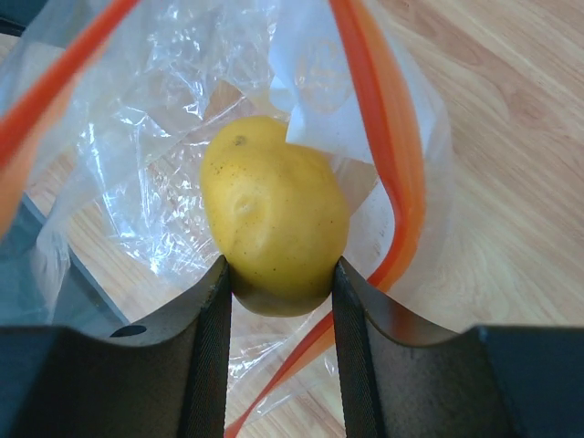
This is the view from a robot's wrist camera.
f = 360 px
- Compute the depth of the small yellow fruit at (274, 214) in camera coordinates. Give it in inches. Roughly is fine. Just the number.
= 5
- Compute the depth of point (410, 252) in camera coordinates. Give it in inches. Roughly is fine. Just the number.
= 7
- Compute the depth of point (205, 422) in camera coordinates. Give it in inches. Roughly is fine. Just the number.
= 3
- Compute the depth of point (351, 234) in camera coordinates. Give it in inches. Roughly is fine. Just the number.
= 8
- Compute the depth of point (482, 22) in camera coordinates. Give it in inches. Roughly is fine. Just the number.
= 7
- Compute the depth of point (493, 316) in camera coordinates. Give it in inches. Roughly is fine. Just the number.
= 7
